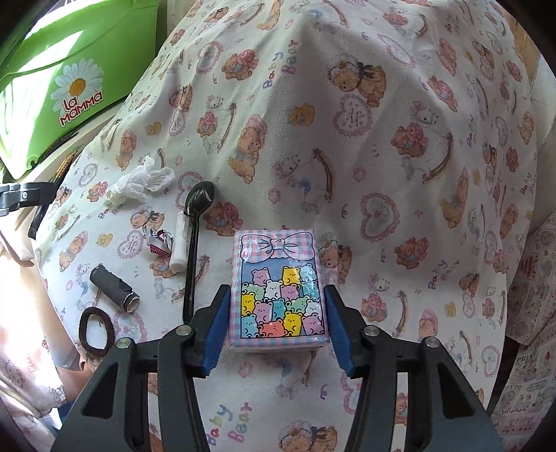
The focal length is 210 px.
As for the pink checked packet at pixel [277, 306] and the tissue at pixel [143, 178], the farther away is the tissue.
For the pink checked packet at pixel [277, 306], the width is 4.9 cm.
